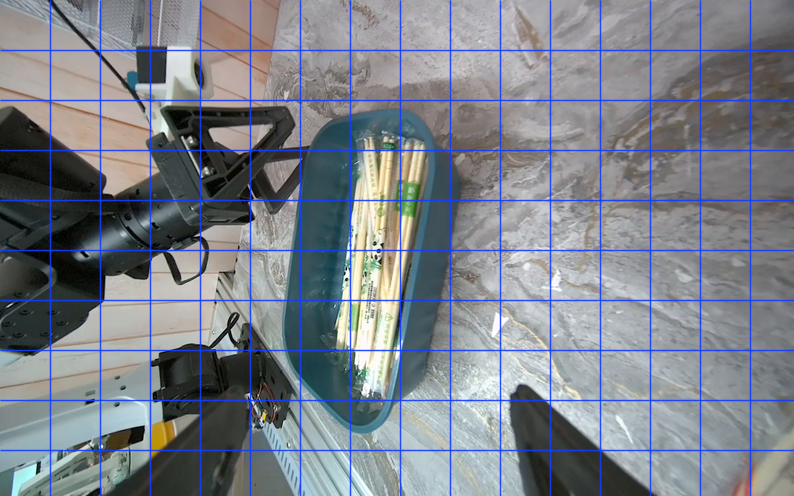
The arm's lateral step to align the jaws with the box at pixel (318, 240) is 76 millimeters to the left.
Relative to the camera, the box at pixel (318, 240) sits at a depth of 321 millimeters.
